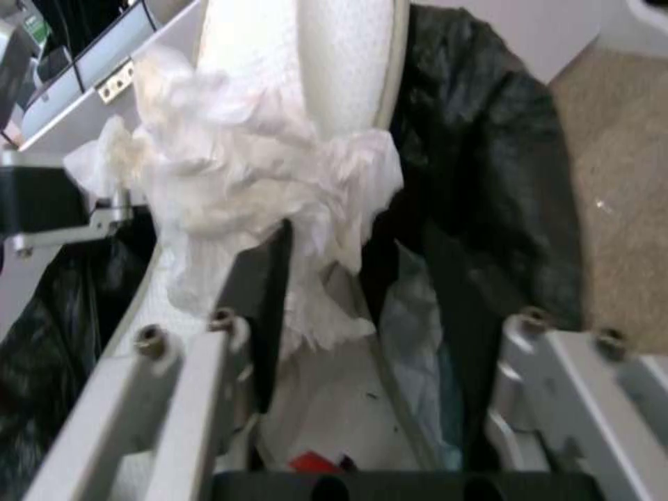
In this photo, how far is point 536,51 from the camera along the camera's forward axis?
0.59 meters

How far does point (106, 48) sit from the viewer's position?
0.65 metres

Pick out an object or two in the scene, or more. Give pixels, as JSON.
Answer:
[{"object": "crumpled tissue", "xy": [229, 181]}]

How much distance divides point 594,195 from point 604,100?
0.18 m

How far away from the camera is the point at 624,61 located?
63.0cm

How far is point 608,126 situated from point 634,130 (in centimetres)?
3.5

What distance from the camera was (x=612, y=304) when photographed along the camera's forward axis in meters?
0.43

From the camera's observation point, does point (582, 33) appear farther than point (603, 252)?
Yes

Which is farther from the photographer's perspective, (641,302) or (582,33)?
(582,33)

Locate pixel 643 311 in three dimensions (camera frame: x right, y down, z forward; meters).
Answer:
(0.377, 0.057, 0.415)

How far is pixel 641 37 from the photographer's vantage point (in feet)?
1.97

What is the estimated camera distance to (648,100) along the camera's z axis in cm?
56.6

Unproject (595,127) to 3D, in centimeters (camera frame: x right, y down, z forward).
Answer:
(44.8, -15.8, 58.4)

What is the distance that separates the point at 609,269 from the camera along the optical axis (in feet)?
1.50

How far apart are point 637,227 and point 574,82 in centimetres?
29.4

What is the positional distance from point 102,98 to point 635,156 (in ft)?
2.39

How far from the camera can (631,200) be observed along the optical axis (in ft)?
1.62
